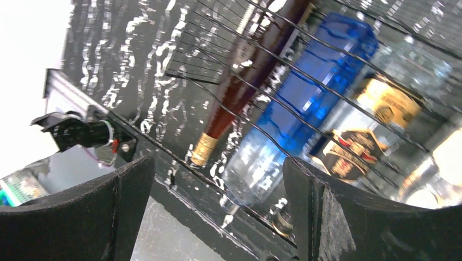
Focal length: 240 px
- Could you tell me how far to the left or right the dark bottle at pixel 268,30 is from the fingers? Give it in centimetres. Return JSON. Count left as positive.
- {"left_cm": -6}
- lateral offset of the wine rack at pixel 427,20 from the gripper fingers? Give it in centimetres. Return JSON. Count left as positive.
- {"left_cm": -25}
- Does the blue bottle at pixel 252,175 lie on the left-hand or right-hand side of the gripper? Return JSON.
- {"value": "right"}
